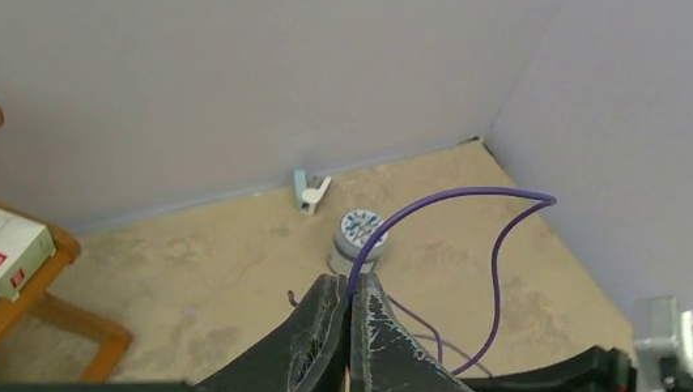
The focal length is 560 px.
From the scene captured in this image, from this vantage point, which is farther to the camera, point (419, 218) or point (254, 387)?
point (419, 218)

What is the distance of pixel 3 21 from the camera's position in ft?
1.524

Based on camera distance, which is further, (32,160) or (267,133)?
(267,133)

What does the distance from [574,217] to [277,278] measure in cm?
47.6

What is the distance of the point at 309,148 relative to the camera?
773 millimetres

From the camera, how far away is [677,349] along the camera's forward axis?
0.922 ft

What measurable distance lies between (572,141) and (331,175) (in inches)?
14.52

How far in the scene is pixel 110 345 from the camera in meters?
0.576

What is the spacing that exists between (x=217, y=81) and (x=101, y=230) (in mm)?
238

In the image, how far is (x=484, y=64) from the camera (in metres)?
0.818

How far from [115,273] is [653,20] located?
28.44 inches

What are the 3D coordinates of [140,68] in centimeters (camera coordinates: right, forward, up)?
(-19.9, 55.7, 12.4)

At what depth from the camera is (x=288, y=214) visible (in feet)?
2.514

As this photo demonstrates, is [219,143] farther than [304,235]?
No

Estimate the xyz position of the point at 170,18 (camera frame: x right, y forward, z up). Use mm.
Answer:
(-163, 530, 165)

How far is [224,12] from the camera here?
1.808 feet

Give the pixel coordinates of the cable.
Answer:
(438, 197)

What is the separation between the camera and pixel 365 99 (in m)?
0.755
